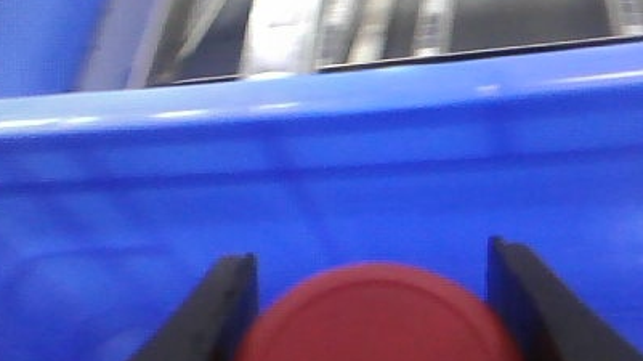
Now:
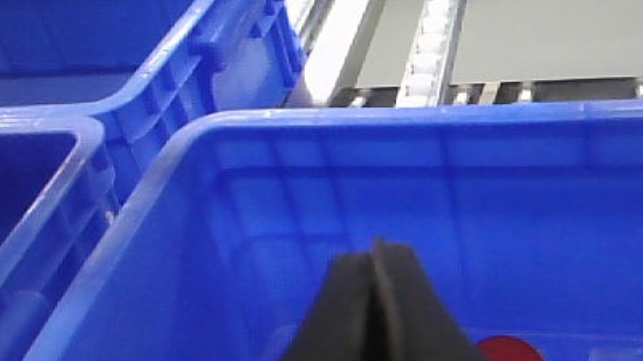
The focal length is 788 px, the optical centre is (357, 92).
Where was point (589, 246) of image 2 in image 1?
[516, 240]
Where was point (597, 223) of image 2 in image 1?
[525, 217]
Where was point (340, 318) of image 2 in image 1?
on the gripper
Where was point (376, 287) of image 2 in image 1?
on the gripper
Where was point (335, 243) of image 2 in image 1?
[155, 254]
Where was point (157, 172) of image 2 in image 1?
out of view
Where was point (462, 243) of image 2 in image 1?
[333, 245]
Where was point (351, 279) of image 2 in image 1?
on the gripper
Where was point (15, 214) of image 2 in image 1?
out of view
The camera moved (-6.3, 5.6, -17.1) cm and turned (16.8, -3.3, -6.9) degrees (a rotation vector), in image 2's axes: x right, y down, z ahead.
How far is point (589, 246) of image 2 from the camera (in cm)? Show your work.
In image 1: (516, 240)
Lens distortion: small
With the camera's turn undone = (516, 240) rotated by (-16.8, 3.3, 6.9) degrees = (548, 529)
Shift in y = 529 − 246 = 283 px
Pixels from centre = 529 − 92 = 437 px
Depth = (focal length × move down − pixels from centre × move ahead) / shift = (788 × 5.6 − 437 × (-17.1)) / 283 = (4412.8 − (-7472.7)) / 283 = 11885.5 / 283 = 42.0 cm
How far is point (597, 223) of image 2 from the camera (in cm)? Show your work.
In image 1: (525, 217)
Lens distortion: small
With the camera's turn undone = (525, 217) rotated by (-16.8, 3.3, 6.9) degrees = (560, 502)
Shift in y = 502 − 223 = 279 px
Pixels from centre = 502 − 92 = 410 px
Depth = (focal length × move down − pixels from centre × move ahead) / shift = (788 × 5.6 − 410 × (-17.1)) / 279 = (4412.8 − (-7011)) / 279 = 11423.8 / 279 = 40.9 cm
